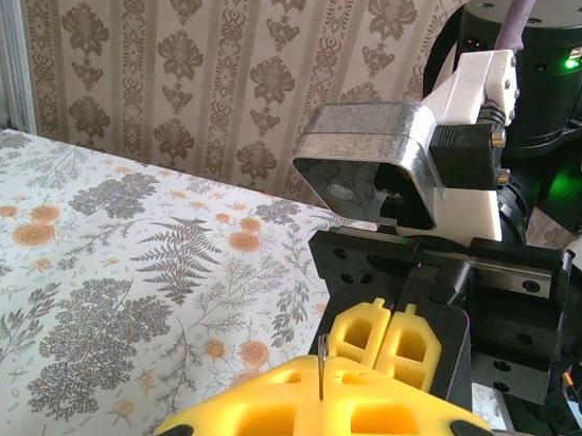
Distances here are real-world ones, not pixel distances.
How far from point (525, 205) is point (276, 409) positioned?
17.3 centimetres

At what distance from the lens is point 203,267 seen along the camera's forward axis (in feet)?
1.611

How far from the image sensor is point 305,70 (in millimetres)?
615

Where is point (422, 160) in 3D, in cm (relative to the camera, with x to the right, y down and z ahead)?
(3.6, -1.6, 11.2)

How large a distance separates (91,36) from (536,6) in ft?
2.094

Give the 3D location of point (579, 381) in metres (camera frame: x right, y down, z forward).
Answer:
(0.336, 0.191, 0.455)

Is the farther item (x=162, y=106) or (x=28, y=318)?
(x=162, y=106)

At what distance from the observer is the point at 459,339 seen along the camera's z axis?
0.413 feet

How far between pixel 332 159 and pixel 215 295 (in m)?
0.365

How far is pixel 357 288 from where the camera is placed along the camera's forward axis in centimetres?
16.1

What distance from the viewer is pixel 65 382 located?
34.3 centimetres

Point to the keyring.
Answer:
(320, 350)

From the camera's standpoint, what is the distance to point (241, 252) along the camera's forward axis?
1.734ft

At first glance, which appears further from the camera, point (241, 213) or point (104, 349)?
point (241, 213)

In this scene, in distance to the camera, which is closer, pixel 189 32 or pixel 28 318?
pixel 28 318

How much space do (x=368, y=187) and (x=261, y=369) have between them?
0.308 metres

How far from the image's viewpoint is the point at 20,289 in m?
0.411

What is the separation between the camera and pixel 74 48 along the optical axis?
2.110 feet
